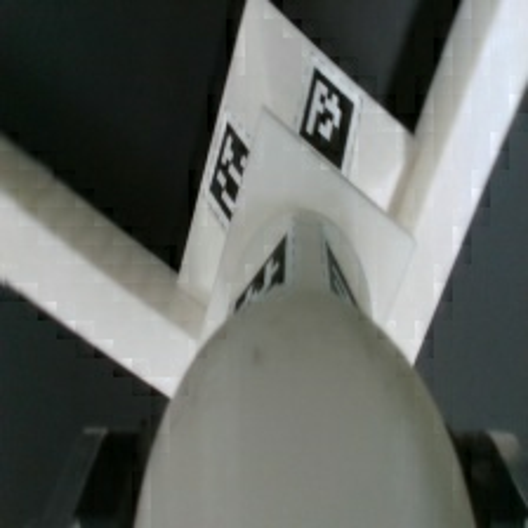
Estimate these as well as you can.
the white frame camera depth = 0.16 metres
